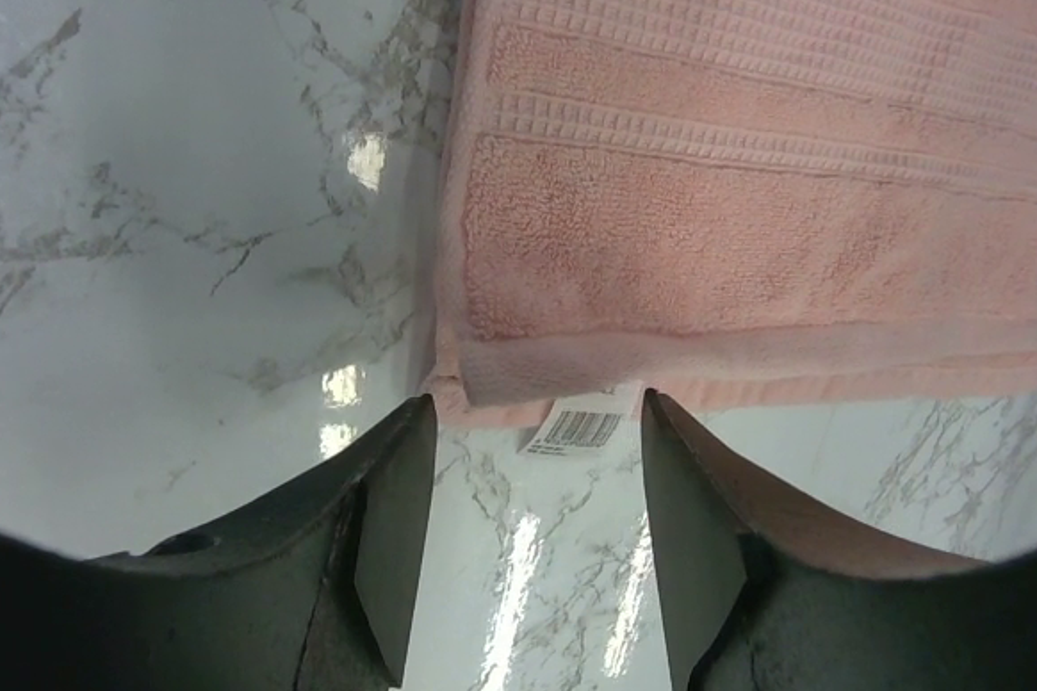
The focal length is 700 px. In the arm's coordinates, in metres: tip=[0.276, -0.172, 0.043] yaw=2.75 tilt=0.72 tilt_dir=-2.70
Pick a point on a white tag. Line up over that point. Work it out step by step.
White tag: pixel (581, 422)
Going straight down, the gripper lands at: (513, 395)
Error right in the image ≈ 0.031 m
Error up in the image ≈ -0.024 m
Image right, in the arm's axes = (cos(yaw), sin(yaw)) = (cos(2.75), sin(2.75)) = (-0.924, 0.382)
Image up, in the arm's axes = (-sin(yaw), cos(yaw)) = (-0.382, -0.924)
Move = error right × image right + error up × image up = 0.031 × (-0.924, 0.382) + (-0.024) × (-0.382, -0.924) = (-0.019, 0.034) m
Target = tip + move = (0.276, -0.172) + (-0.019, 0.034) = (0.257, -0.138) m
Distance to move = √((-0.019)² + 0.034²) = 0.039 m
Lined up before the move (within 0.02 m)? 0.039 ≥ 0.02, so no
